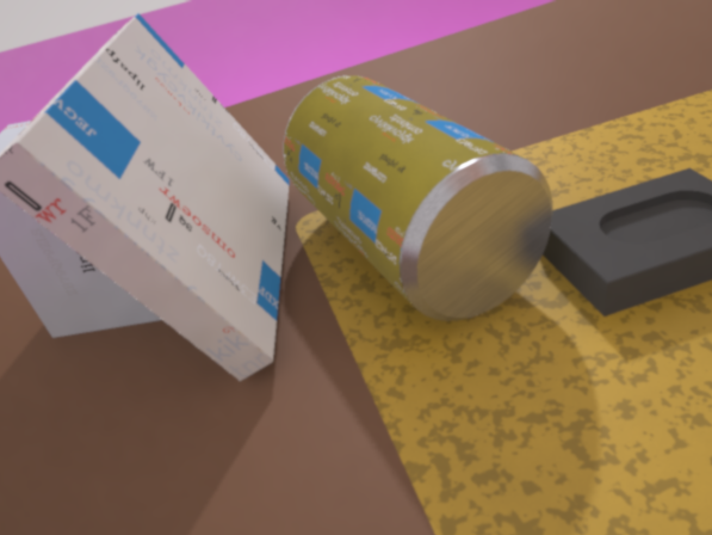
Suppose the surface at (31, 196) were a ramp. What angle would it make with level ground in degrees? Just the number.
90

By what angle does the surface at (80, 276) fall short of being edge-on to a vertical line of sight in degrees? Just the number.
0

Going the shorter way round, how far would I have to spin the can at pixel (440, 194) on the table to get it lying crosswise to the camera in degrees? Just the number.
64

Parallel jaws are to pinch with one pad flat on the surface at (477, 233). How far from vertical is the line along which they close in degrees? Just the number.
90

